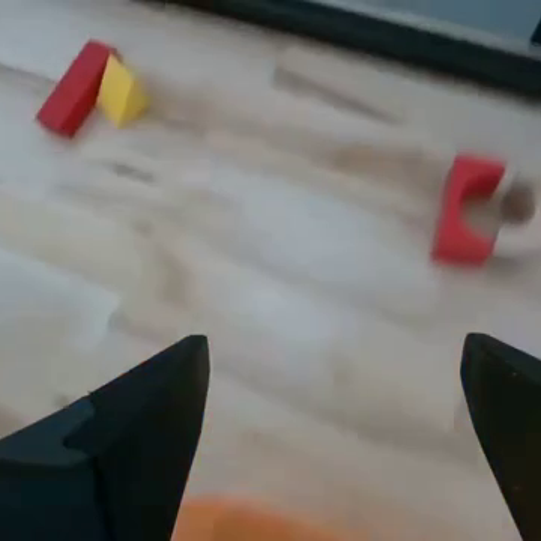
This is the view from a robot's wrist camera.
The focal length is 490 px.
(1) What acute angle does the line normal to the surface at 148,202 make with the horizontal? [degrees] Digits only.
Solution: 90
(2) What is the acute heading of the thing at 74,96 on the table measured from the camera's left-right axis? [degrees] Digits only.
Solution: 65
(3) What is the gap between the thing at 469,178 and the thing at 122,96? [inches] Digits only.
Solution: 9
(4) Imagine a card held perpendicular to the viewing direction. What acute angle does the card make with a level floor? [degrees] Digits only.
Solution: 21
